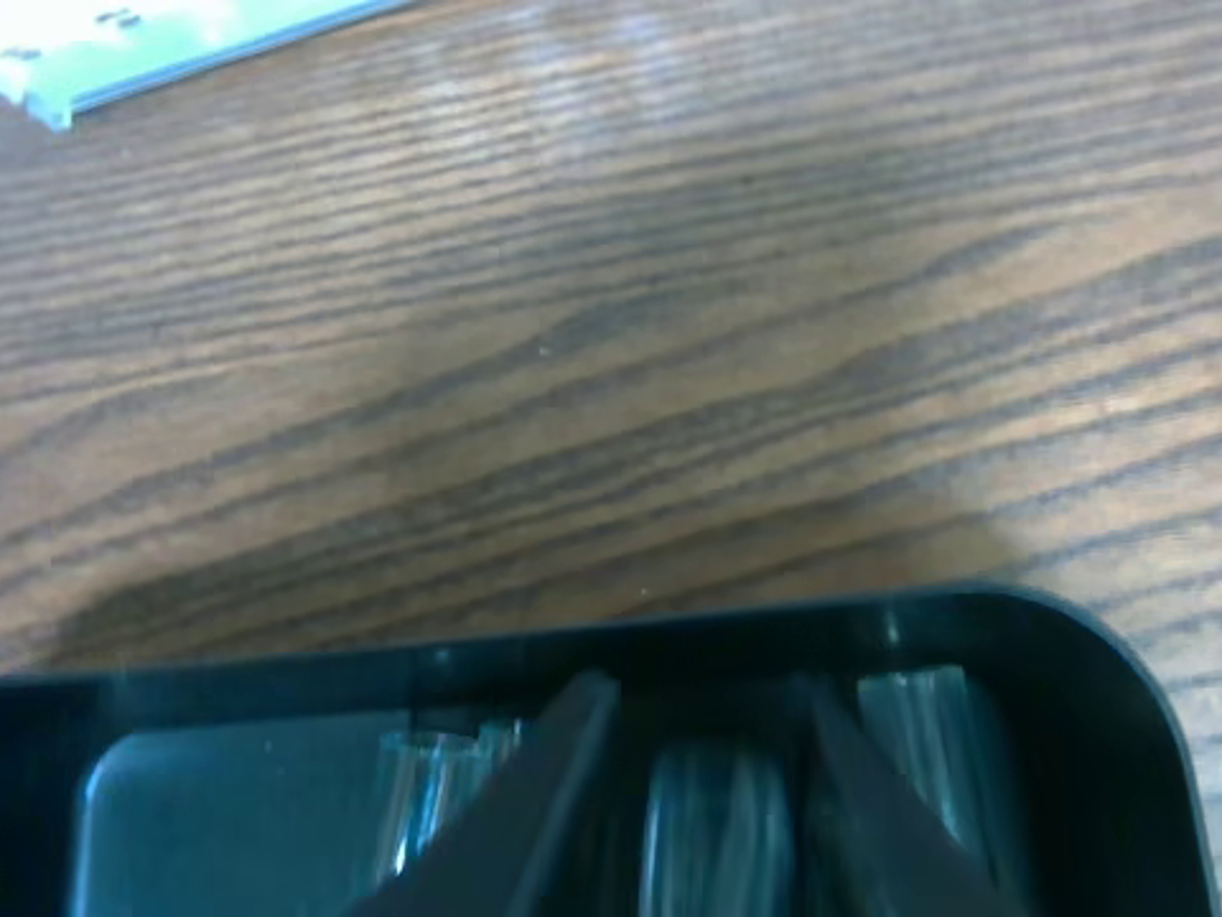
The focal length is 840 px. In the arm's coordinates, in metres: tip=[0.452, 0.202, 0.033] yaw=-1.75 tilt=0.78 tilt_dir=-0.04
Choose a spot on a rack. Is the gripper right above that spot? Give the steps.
Rack: pixel (118, 52)
Spot straight below the gripper: (731, 718)
Gap right in the image ≈ -0.138 m
Gap up in the image ≈ 0.137 m
Image right, in the arm's axes = (cos(yaw), sin(yaw)) = (cos(-1.75), sin(-1.75)) = (-0.178, -0.984)
Image up, in the arm's axes = (-sin(yaw), cos(yaw)) = (0.984, -0.178)
Move = gap right · image right + gap up · image up = -0.138 · (-0.178, -0.984) + 0.137 · (0.984, -0.178) = (0.159, 0.111) m
New position = tip + move = (0.452, 0.202) + (0.159, 0.111) = (0.611, 0.313) m
Distance to move = √(0.159² + 0.111²) = 0.194 m
Lined up (within 0.02 m)? 0.194 ≥ 0.02, so no
